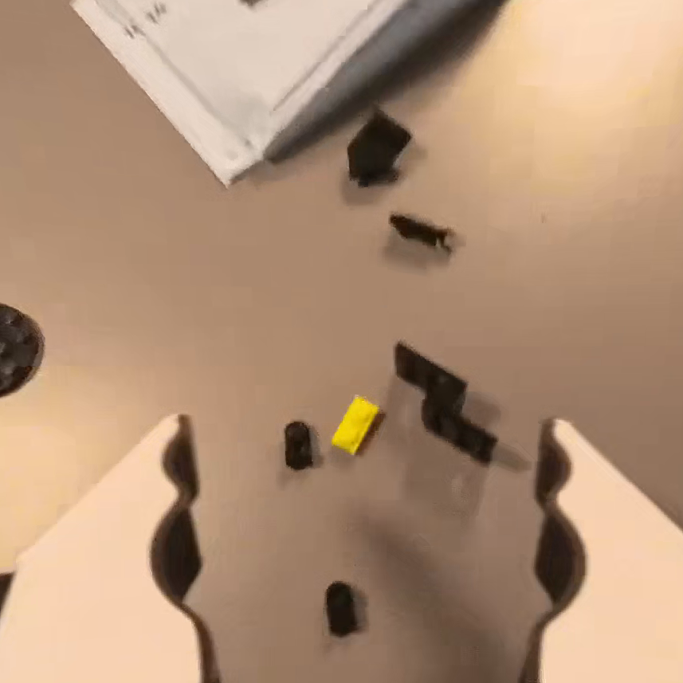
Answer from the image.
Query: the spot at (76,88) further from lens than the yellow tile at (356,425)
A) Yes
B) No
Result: A)
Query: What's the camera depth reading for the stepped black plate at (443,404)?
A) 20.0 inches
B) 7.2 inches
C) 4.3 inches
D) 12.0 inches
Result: B)
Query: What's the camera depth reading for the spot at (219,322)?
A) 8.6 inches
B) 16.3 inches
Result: A)
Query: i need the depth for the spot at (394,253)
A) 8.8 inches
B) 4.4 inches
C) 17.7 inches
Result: A)
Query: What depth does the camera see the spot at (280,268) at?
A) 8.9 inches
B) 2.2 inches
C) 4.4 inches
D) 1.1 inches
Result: A)
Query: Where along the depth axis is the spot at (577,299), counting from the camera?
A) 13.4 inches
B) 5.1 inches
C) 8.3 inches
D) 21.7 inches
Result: C)
